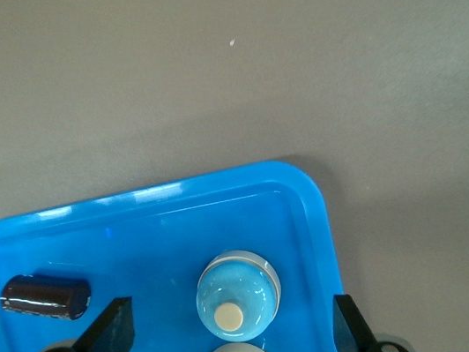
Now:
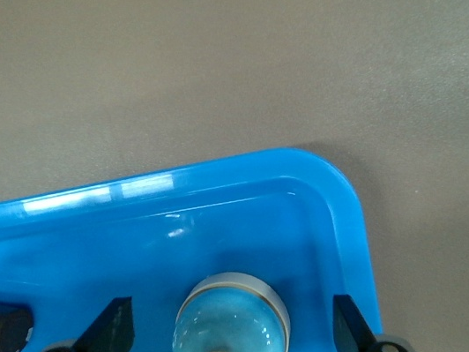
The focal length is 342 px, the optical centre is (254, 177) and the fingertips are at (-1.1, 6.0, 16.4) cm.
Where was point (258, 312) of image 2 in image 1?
[256, 276]
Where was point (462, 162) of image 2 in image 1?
[398, 166]
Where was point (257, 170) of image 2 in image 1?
[251, 177]
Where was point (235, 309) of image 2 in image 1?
[240, 274]
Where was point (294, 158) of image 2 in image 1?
[276, 168]
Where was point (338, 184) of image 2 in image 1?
[309, 186]
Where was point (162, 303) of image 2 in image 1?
[187, 274]
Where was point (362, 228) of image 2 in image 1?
[324, 215]
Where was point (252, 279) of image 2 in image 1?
[251, 254]
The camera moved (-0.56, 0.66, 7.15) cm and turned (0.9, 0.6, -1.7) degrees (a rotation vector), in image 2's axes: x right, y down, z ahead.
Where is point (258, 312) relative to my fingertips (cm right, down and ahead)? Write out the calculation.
In image 1: (256, 276)
Lens distortion: small
With the camera's turn undone = (256, 276) rotated by (-0.9, -0.6, 1.7) degrees = (249, 282)
Shift in y = 282 - 312 = -30 px
Pixels from centre = 282 - 177 = 105 px
Depth = (focal length * move down - pixels from centre * move ahead) / shift = (342 * 0.66 - 105 * 7.15) / (-30) = (225.72 - 750.75) / (-30) = -525.03 / (-30) = 17.5 cm
Right of the camera = (x - centre x) * depth / focal length = (258 - 254) * 17.5 / 342 = 0.2 cm
Down from the camera = (y - centre y) * depth / focal length = (312 - 177) * 17.5 / 342 = 6.9 cm
Offset = (right, down, depth) - fingertips = (0.2, 6.9, 17.5) - (-1.1, 6.0, 16.4) = (1.3, 0.9, 1.1) cm
Between the fingers? maybe
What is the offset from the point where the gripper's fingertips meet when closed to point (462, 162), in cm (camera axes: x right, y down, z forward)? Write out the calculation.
In image 1: (398, 166)
Lens distortion: small
With the camera's turn undone = (398, 166) rotated by (-0.9, -0.6, 1.7) degrees = (394, 176)
Shift in x = 394 - 462 = -68 px
Pixels from centre = 394 - 254 = 140 px
Depth = (focal length * move right - pixels from centre * move ahead) / shift = (342 * (-0.56) - 140 * 7.15) / (-68) = (-191.52 - 1001) / (-68) = -1192.52 / (-68) = 17.5 cm
Right of the camera = (x - centre x) * depth / focal length = (462 - 254) * 17.5 / 342 = 10.6 cm
Down from the camera = (y - centre y) * depth / focal length = (162 - 177) * 17.5 / 342 = -0.8 cm
Offset = (right, down, depth) - fingertips = (10.6, -0.8, 17.5) - (-1.1, 6.0, 16.4) = (11.7, -6.8, 1.1) cm
Between the fingers? no
